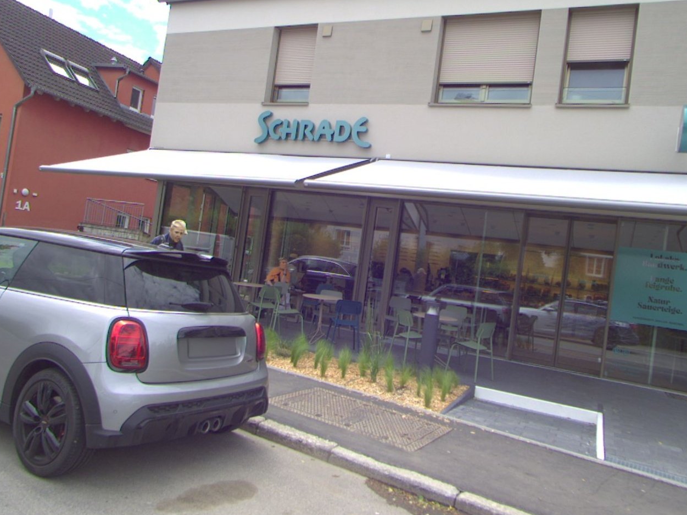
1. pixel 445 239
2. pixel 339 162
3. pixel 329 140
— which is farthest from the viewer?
pixel 445 239

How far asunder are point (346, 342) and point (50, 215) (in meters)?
16.7

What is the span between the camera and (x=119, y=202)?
20.2m

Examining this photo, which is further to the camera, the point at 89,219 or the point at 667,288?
the point at 89,219

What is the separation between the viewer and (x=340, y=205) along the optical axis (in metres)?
13.9

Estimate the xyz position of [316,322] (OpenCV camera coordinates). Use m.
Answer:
(-0.51, 1.21, 10.61)

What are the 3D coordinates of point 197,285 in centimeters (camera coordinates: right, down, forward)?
(-103, 19, 388)

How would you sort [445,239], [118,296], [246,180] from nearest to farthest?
[118,296]
[246,180]
[445,239]

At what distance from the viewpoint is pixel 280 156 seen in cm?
1157

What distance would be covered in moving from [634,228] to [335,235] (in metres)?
10.5

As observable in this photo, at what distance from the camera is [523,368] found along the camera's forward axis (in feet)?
29.2

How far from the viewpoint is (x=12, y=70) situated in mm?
20205

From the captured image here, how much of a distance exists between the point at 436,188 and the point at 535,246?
664 centimetres

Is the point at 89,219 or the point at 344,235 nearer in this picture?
the point at 344,235

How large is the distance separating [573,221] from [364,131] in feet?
14.2

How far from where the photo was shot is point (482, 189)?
7.57 meters

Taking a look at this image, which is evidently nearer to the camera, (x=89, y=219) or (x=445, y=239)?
(x=445, y=239)

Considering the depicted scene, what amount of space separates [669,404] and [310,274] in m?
7.16

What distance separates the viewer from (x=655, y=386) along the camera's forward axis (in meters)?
8.76

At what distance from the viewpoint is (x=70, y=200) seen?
21.9m

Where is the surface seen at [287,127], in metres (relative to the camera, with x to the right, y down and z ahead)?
(-1.19, -2.68, 11.65)

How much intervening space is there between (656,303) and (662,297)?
0.13 m

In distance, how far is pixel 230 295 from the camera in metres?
4.25
